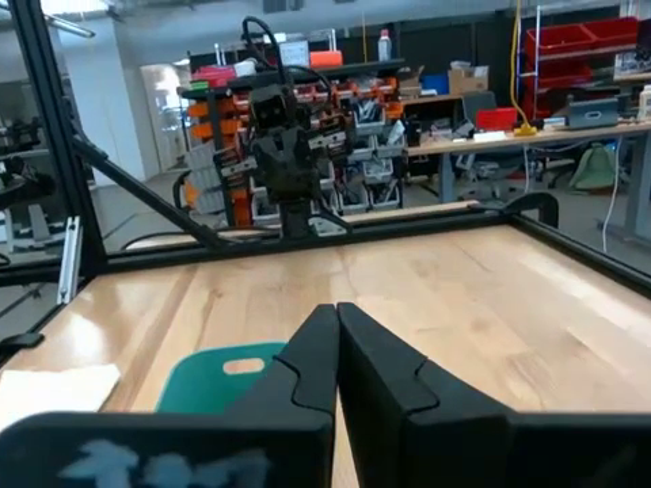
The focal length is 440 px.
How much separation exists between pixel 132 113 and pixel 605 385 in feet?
16.798

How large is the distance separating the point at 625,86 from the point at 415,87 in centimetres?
163.0

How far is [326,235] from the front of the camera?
755mm

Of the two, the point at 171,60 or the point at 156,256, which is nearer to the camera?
the point at 156,256

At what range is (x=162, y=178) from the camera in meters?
4.654

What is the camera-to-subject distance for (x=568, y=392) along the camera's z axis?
1.181ft

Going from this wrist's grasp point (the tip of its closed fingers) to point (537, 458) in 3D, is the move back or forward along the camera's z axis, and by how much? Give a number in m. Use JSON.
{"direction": "back", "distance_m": 0.073}

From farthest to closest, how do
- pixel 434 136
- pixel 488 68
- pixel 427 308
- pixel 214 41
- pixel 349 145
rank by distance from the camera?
pixel 214 41, pixel 488 68, pixel 434 136, pixel 349 145, pixel 427 308

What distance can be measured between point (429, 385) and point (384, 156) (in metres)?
2.214

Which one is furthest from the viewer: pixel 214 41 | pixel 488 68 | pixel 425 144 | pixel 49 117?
pixel 214 41

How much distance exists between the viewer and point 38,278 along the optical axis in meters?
0.722

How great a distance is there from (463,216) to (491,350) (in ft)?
1.323

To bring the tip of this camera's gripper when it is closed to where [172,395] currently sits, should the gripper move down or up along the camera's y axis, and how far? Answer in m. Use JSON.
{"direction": "down", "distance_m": 0.092}

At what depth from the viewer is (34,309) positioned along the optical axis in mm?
2691

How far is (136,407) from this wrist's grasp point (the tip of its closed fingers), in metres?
0.348

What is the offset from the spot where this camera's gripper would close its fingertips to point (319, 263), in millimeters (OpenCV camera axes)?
(-13, 12, 578)

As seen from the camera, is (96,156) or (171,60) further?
(171,60)

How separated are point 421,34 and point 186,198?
7.792 ft

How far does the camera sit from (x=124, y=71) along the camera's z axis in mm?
4513

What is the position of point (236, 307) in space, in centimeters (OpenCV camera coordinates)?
(-11.7, 8.3, 56.5)

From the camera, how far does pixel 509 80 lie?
3.818 metres

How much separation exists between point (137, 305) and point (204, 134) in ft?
6.904

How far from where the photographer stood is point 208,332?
0.503 m

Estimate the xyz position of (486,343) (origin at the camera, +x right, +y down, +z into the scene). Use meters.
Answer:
(0.154, 0.097, 0.436)

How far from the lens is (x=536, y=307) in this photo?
0.493 m

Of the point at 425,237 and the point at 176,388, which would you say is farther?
the point at 425,237

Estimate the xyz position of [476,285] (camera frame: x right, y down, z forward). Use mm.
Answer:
(187, 52, 562)
